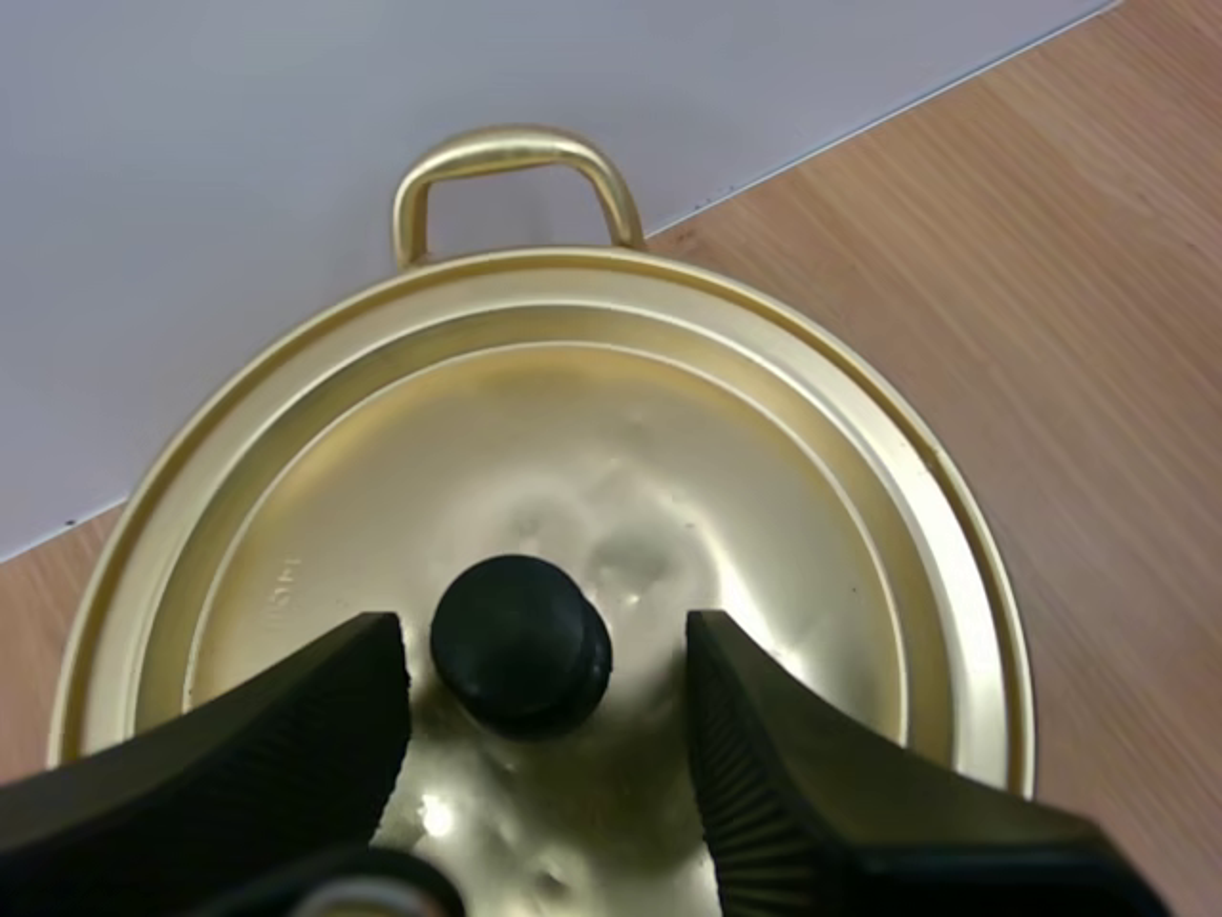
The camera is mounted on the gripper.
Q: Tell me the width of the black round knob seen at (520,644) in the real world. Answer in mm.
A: 25 millimeters
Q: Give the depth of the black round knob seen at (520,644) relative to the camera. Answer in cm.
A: 11.5 centimeters
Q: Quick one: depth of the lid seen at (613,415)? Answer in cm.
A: 15.1 centimeters
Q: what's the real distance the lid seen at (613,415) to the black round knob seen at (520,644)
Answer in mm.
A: 53 millimeters
